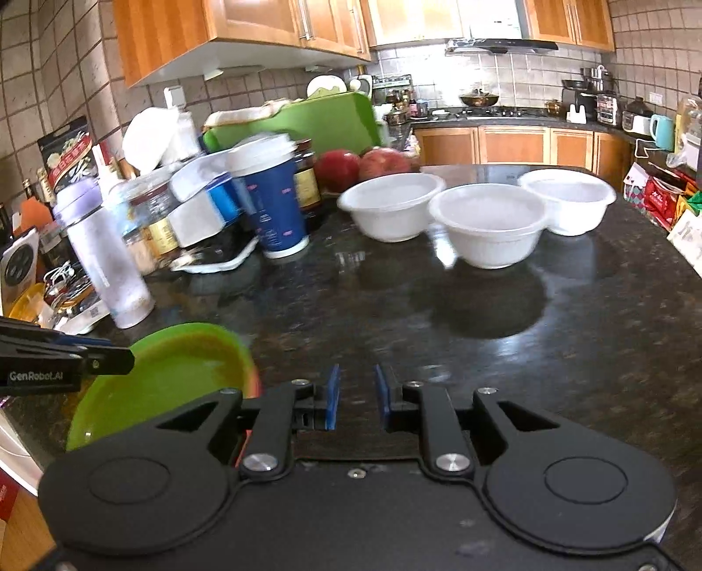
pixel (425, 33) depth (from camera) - 206.9 centimeters
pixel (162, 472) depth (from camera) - 4.6 centimeters
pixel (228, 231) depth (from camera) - 42.5 centimeters
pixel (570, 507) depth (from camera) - 3.7 centimeters
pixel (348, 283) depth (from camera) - 35.3 centimeters
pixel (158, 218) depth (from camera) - 42.5 centimeters
